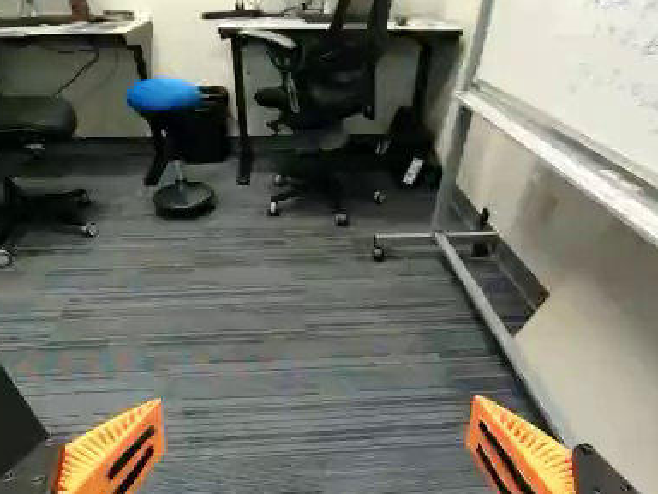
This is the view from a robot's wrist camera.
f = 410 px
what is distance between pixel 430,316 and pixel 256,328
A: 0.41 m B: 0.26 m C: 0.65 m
C
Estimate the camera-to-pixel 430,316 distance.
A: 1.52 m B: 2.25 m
A
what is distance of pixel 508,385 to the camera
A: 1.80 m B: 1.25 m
B
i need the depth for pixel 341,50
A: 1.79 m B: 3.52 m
A
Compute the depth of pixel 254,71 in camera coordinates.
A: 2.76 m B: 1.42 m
A
